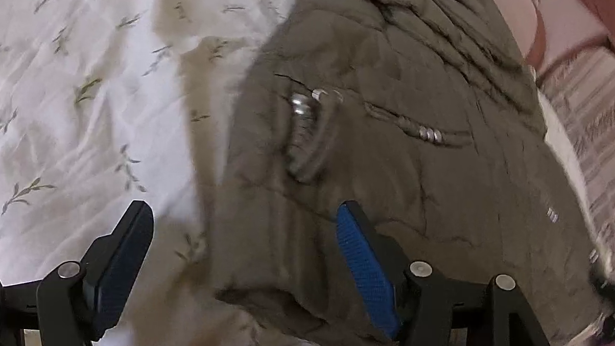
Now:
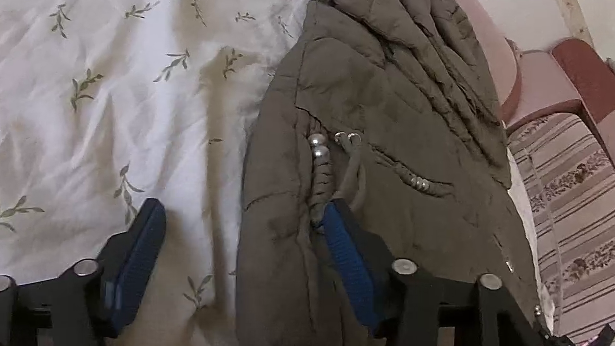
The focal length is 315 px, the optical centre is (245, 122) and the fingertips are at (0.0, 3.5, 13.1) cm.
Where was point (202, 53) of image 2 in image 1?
[184, 45]
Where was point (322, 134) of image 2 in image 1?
[304, 95]
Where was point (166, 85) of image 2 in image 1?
[154, 76]
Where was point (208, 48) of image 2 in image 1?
[192, 40]
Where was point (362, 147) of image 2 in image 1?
[339, 99]
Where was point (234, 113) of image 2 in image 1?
[221, 92]
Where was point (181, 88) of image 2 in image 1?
[165, 75]
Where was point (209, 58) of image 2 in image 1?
[191, 47]
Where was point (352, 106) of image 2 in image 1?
[341, 67]
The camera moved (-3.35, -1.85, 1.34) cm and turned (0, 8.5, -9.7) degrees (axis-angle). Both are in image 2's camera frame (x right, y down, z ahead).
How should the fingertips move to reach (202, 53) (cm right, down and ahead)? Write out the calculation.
In image 1: (184, 45)
Lens distortion: small
With the camera's turn undone = (184, 45) rotated by (0, -8.5, 9.7) degrees = (149, 29)
Shift in x = 149 - 202 = -53 px
Pixels from centre = 149 - 245 = -96 px
Depth = (focal length × move right - pixels from centre × move ahead) / shift = (315 × (-3.35) - (-96) × 1.34) / (-53) = (-1055.25 - (-128.64)) / (-53) = -926.61 / (-53) = 17.5 cm
Right of the camera = (x - centre x) × depth / focal length = (202 - 245) × 17.5 / 315 = -2.4 cm
Down from the camera = (y - centre y) × depth / focal length = (53 - 122) × 17.5 / 315 = -3.8 cm
Offset = (right, down, depth) - fingertips = (-2.4, -3.8, 17.5) - (0.0, 3.5, 13.1) = (-2.4, -7.3, 4.4) cm
Between the fingers? no
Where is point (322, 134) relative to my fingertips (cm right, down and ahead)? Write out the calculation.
In image 1: (304, 95)
Lens distortion: small
With the camera's turn undone = (304, 95) rotated by (0, -8.5, 9.7) degrees = (260, 102)
Shift in x = 260 - 322 = -62 px
Pixels from centre = 260 - 245 = 15 px
Depth = (focal length × move right - pixels from centre × move ahead) / shift = (315 × (-3.35) - 15 × 1.34) / (-62) = (-1055.25 - 20.1) / (-62) = -1075.35 / (-62) = 17.3 cm
Right of the camera = (x - centre x) × depth / focal length = (322 - 245) × 17.3 / 315 = 4.2 cm
Down from the camera = (y - centre y) × depth / focal length = (134 - 122) × 17.3 / 315 = 0.7 cm
Offset = (right, down, depth) - fingertips = (4.2, 0.7, 17.3) - (0.0, 3.5, 13.1) = (4.2, -2.8, 4.2) cm
Between the fingers? no
